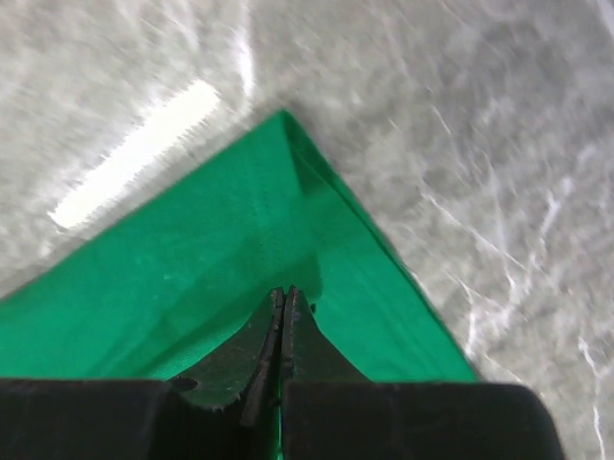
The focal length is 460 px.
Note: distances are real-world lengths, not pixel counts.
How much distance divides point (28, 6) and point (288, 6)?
10.5 centimetres

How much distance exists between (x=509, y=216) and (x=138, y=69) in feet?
0.564

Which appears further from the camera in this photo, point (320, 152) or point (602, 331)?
point (602, 331)

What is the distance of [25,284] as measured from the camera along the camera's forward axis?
24.1 cm

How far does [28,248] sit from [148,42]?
124 mm

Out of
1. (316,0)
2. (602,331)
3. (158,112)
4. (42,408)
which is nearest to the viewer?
(42,408)

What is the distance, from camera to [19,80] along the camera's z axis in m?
0.196

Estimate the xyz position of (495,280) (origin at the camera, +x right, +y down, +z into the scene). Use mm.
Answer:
(90, 24, 218)

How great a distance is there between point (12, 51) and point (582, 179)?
0.810ft

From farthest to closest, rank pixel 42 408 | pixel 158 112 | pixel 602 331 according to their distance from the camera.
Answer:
1. pixel 602 331
2. pixel 158 112
3. pixel 42 408

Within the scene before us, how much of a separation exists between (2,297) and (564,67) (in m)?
0.293

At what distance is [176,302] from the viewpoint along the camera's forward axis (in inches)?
9.20

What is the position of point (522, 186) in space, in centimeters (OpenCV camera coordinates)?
(9.3, -1.9, 19.8)

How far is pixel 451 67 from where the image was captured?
0.181m

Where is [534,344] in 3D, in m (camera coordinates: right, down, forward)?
(0.116, 0.058, 0.231)

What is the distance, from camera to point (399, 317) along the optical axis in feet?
0.750

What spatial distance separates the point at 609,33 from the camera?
0.172m

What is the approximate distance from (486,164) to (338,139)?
6.4cm

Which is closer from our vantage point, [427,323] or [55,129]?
[55,129]

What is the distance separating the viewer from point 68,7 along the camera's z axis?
18.2 centimetres

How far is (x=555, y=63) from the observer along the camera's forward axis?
0.177 metres

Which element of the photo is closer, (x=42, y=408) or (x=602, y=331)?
(x=42, y=408)

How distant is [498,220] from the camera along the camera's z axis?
0.205 m
